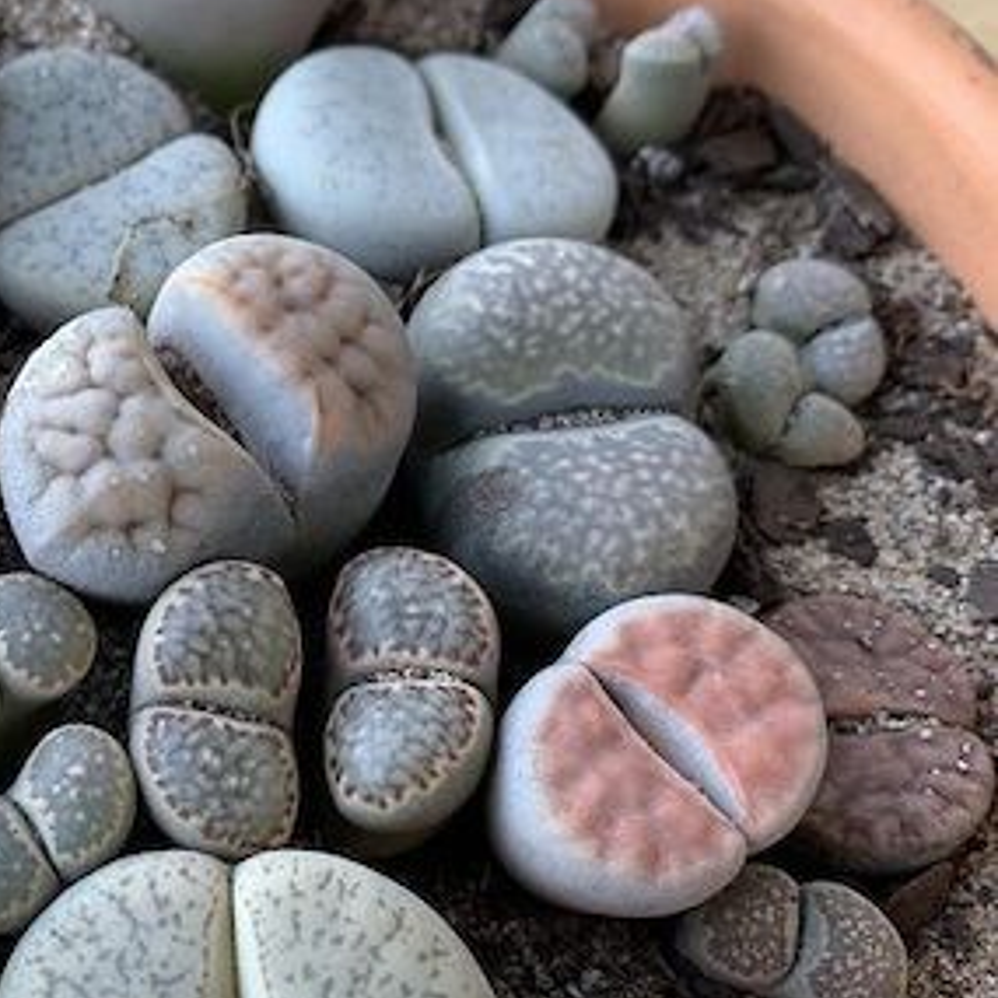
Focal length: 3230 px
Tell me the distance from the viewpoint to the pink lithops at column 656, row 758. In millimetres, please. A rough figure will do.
231 mm
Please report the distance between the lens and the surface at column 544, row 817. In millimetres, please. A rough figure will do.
228 mm
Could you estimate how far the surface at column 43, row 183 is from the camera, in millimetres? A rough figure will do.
265 mm
